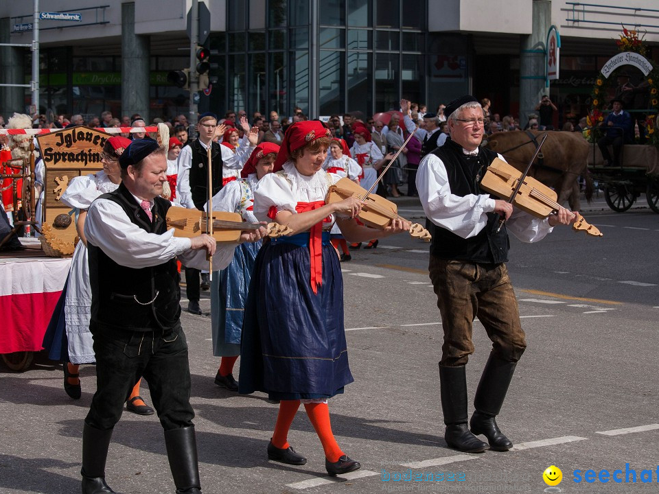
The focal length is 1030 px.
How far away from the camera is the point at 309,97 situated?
30.5m

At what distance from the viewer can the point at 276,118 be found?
78.1 feet

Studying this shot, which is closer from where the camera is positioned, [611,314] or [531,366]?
[531,366]

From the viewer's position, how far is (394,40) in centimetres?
3151

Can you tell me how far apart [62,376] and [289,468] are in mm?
2970

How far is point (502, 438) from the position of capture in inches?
229

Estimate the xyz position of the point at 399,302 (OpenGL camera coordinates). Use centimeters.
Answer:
(78, -62, -1136)

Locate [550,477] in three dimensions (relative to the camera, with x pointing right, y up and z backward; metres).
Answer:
(1.13, -1.19, -5.27)

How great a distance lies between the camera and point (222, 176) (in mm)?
11620

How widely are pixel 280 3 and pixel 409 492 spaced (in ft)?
89.4

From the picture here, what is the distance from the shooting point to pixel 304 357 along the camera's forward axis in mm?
5332

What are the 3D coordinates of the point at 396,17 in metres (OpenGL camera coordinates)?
(2.06, 7.05, -31.48)

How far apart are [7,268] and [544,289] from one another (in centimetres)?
700

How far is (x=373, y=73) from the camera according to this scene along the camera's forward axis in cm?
3134

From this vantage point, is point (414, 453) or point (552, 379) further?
point (552, 379)

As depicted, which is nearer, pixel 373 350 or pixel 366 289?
pixel 373 350

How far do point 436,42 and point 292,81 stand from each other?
496cm

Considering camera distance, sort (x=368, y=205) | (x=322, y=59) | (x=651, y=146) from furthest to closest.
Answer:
(x=322, y=59) → (x=651, y=146) → (x=368, y=205)

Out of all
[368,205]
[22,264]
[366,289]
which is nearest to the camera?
[368,205]

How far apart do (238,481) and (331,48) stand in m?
26.3

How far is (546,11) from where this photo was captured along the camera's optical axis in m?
33.2

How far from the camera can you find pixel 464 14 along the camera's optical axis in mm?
31507

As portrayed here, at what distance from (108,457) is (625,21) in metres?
32.8
